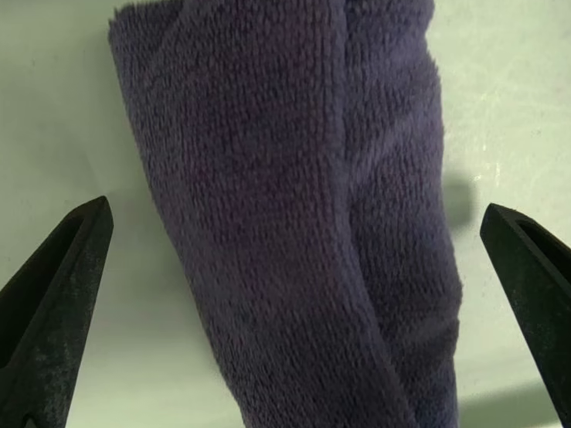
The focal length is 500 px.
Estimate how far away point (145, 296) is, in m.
0.14
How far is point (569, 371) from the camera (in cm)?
8.9
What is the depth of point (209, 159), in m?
0.09
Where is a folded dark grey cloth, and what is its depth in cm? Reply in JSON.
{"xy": [305, 261], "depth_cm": 8.5}
